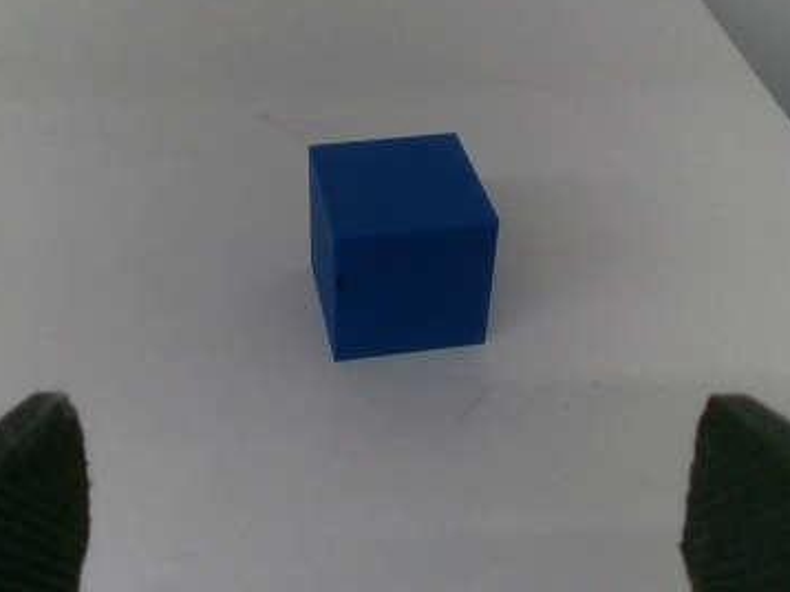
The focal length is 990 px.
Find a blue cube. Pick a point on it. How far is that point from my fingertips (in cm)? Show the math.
Where the fingertips would meet: pixel (386, 468), depth ≈ 11.9 cm
Blue cube: pixel (400, 206), depth ≈ 29.6 cm
Ahead = object depth - fingertip depth = 29.6 - 11.9 = 17.7 cm
Right of the fingertips ≈ 1.5 cm
Down from the fingertips ≈ -3.0 cm
Straight-line distance = √(ahead² + right² + down²) = √(17.7² + 1.5² + (-3.0)²) = 18.0 cm
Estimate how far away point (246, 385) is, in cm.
30.6
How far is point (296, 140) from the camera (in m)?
0.423
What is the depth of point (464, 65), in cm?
47.8
